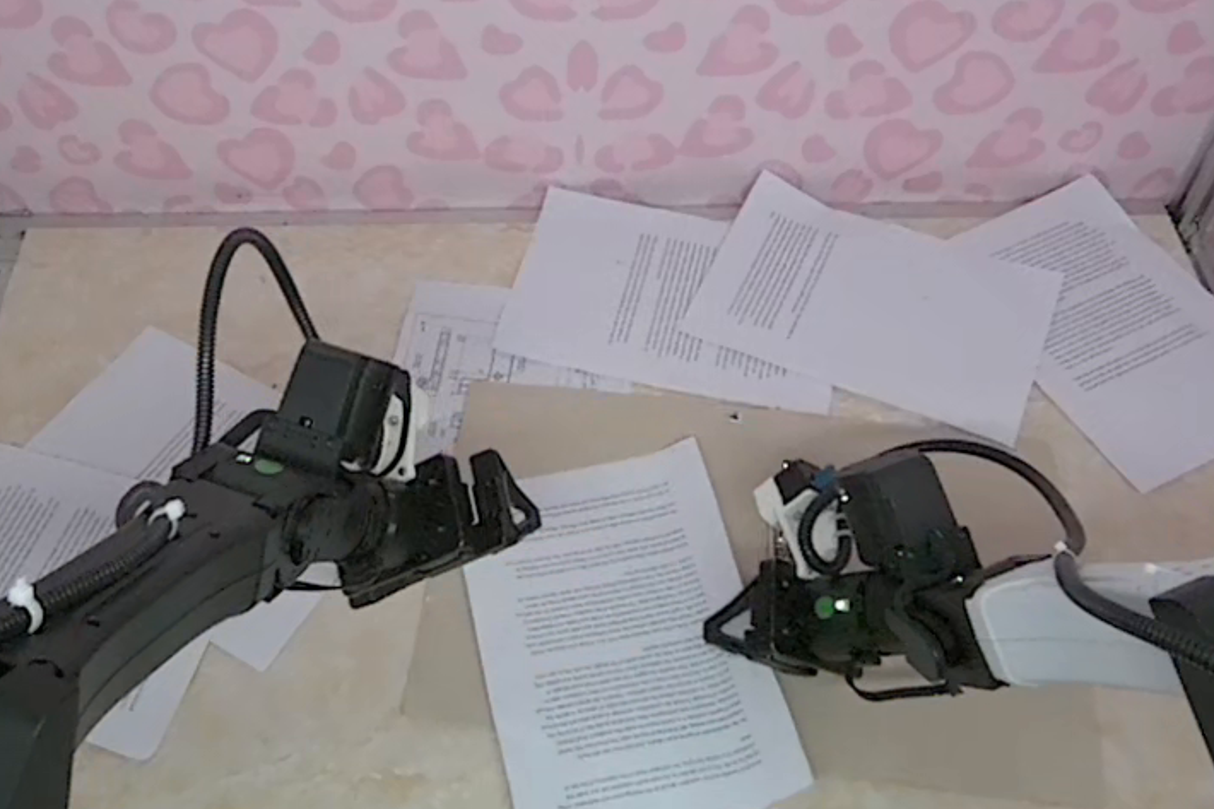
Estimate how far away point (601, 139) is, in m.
1.203
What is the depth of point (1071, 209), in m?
1.229
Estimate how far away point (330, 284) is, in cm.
119.5
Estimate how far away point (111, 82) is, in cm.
114.4
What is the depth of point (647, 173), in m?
1.237
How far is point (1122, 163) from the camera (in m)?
1.234
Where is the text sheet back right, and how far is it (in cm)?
(1144, 348), 112.5 cm
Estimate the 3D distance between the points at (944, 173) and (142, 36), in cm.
76.0
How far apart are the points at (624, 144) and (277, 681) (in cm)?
57.9
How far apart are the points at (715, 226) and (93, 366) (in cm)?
58.7
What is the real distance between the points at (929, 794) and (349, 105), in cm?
74.3
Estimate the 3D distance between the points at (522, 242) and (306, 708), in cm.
48.9
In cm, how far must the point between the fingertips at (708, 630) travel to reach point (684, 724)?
7.5
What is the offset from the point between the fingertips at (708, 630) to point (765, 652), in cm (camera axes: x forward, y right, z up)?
-10.7, 2.1, 1.1
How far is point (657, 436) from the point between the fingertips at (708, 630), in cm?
17.4
